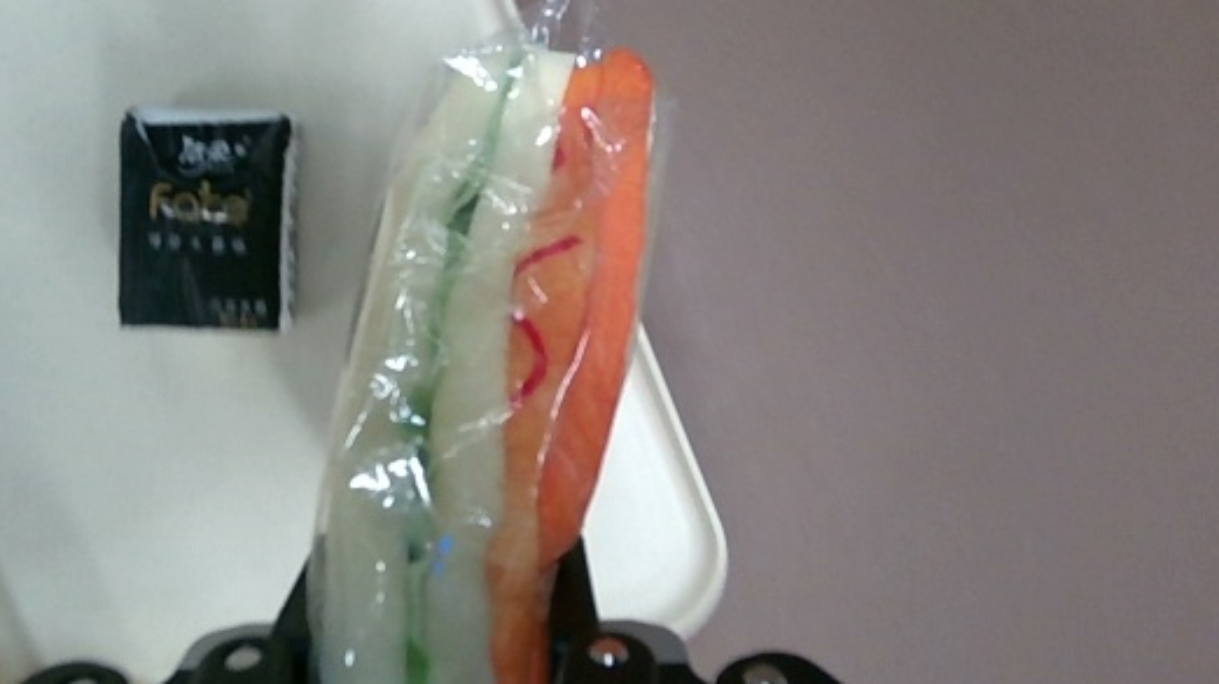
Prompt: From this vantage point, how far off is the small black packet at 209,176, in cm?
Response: Its depth is about 29.0 cm.

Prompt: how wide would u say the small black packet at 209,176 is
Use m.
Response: It measures about 0.054 m.

